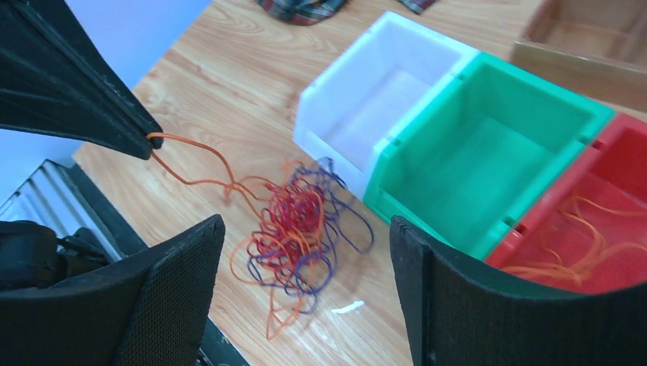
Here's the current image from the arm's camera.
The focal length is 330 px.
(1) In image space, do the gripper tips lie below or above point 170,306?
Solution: above
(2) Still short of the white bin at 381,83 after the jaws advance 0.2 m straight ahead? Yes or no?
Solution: yes
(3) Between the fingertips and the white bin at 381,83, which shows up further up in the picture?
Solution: the white bin at 381,83
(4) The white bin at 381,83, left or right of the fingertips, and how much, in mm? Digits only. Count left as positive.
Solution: -84
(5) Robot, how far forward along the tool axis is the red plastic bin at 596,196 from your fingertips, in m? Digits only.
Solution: 0.103
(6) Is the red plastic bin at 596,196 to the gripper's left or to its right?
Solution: right
